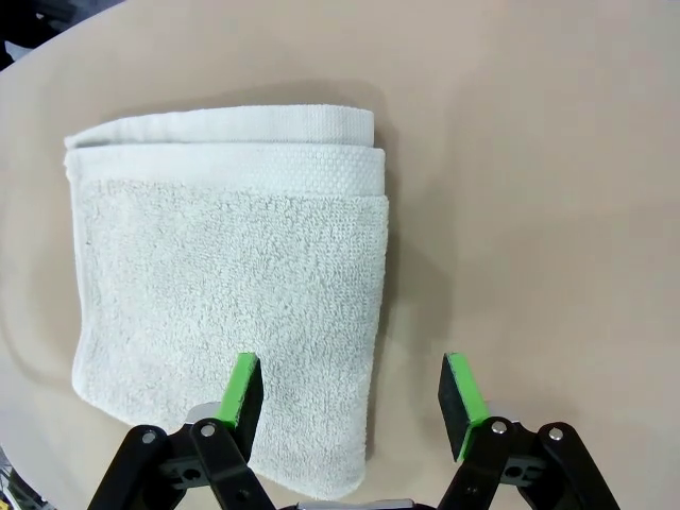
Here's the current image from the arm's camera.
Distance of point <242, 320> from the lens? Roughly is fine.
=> 17 centimeters
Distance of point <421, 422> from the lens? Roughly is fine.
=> 18 centimeters
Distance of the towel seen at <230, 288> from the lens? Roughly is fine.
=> 17 centimeters
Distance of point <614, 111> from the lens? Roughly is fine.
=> 12 centimeters
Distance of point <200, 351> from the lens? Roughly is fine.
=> 18 centimeters
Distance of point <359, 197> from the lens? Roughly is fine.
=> 14 centimeters
